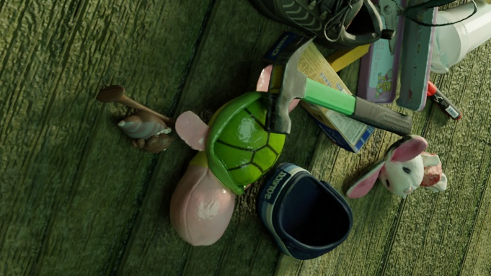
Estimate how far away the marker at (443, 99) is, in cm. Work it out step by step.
Edge pixels: (427, 83), (460, 118)
Physical size across the view ≈ 8.5 cm
Size in the image = √((460 − 427)² + (118 − 83)²) = 48 px
Focal length ≈ 660 px
Depth = focal length × physical size / size in the image = 660 × 8.5 / 48 = 116.9 cm
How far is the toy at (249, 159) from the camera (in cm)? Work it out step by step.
Edge pixels: (273, 70), (169, 212)
Physical size across the view ≈ 21.7 cm
Size in the image = √((273 − 169)² + (212 − 70)²) = 176 px
Depth = focal length × physical size / size in the image = 660 × 21.7 / 176 = 81.4 cm
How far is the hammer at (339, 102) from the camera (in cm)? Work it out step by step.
Edge pixels: (266, 116), (412, 120)
Physical size across the view ≈ 19.9 cm
Size in the image = √((412 − 266)² + (120 − 116)²) = 146 px
Depth = focal length × physical size / size in the image = 660 × 19.9 / 146 = 90.0 cm
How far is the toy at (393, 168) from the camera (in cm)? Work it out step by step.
Edge pixels: (345, 194), (447, 178)
Physical size across the view ≈ 16.8 cm
Size in the image = √((447 − 345)² + (194 − 178)²) = 103 px
Depth = focal length × physical size / size in the image = 660 × 16.8 / 103 = 107.7 cm
